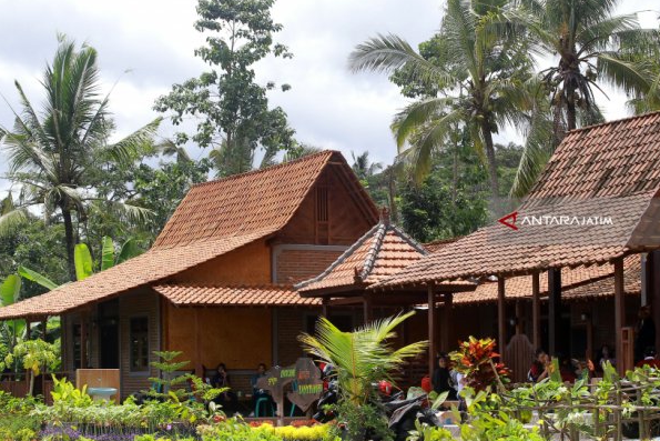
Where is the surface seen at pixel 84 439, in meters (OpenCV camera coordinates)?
(-2.37, 2.12, 12.48)

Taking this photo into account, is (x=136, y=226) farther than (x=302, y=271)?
Yes

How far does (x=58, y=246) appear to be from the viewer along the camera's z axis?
4607 cm

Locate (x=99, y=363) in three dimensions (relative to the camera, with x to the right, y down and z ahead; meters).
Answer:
(-5.46, 3.39, 30.54)

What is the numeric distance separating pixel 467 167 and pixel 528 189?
13.6 m

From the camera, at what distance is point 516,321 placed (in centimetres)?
2668

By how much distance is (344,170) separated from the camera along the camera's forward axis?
2939 cm

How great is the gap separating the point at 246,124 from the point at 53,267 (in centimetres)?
856

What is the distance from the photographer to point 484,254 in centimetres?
2070

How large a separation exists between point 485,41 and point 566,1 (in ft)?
7.46

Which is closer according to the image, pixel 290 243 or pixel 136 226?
pixel 290 243

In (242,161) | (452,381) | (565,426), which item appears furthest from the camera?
(242,161)

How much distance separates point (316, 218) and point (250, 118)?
48.5ft

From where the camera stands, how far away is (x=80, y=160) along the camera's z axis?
35.1m

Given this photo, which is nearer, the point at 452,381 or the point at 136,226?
the point at 452,381

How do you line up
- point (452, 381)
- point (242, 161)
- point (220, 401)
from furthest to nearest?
point (242, 161) > point (220, 401) > point (452, 381)

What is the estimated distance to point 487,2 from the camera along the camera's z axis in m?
31.7

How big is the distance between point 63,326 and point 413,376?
434 inches

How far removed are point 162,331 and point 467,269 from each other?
30.3 ft

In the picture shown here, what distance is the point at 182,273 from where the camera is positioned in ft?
87.6

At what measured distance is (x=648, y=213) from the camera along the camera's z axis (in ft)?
51.9

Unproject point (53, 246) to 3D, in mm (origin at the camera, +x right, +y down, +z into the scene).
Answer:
(-9686, 895, 45258)

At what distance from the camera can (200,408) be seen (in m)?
13.8
